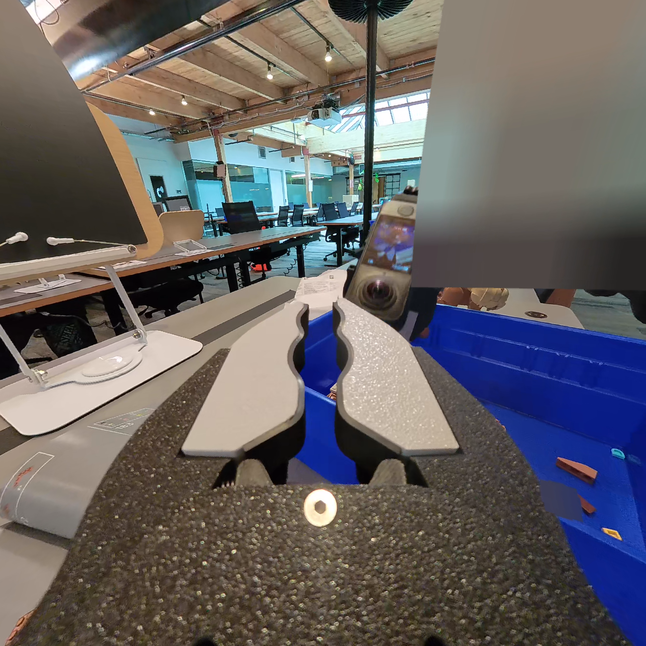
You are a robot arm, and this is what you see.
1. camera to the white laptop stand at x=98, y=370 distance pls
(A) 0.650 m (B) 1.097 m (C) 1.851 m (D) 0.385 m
(D)
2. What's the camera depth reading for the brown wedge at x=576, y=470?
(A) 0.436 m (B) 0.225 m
(B)
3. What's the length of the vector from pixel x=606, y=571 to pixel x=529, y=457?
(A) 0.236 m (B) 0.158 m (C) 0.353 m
(B)
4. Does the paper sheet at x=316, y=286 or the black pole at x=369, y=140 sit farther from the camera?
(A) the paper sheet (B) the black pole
(B)
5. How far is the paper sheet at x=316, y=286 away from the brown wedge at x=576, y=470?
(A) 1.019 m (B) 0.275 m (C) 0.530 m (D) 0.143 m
(C)
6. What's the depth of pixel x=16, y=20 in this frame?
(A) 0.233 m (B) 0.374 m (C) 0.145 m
(B)
